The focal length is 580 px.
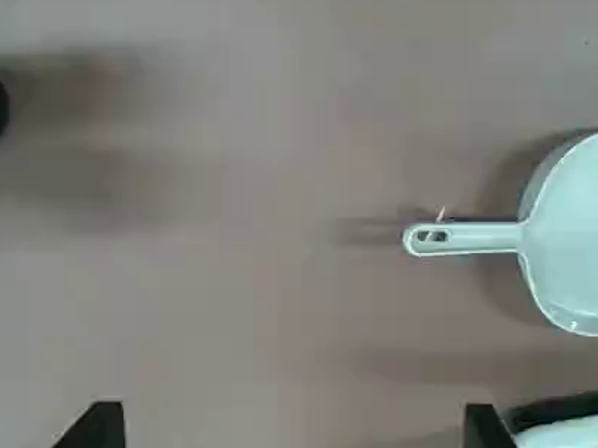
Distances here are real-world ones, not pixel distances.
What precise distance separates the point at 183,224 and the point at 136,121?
11.9cm

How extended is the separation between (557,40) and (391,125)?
0.19 metres

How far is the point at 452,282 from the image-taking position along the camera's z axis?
0.64 metres

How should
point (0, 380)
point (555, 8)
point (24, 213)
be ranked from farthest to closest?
point (0, 380) → point (24, 213) → point (555, 8)

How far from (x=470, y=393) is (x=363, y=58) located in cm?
39.7

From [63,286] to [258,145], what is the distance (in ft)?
0.90

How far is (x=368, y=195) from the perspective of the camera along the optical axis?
61.9cm

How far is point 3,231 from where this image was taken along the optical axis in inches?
25.65

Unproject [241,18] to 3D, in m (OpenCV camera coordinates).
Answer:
(-0.058, -0.208, 0.588)

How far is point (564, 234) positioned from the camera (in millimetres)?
607

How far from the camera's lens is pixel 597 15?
566 millimetres

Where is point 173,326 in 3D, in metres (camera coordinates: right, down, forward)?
(-0.142, 0.117, 0.664)

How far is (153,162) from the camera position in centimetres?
62.5

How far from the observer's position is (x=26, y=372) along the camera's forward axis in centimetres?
68.7

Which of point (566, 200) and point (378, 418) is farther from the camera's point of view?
point (378, 418)

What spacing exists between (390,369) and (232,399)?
187mm

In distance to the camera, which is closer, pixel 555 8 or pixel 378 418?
pixel 555 8

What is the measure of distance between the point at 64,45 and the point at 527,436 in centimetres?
64.4

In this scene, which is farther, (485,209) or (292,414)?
(292,414)

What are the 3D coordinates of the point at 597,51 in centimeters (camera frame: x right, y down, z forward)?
(30.5, -17.7, 57.3)

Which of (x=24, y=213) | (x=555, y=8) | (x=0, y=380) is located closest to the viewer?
(x=555, y=8)

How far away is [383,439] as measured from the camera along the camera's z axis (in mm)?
680

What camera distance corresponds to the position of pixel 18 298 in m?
0.67
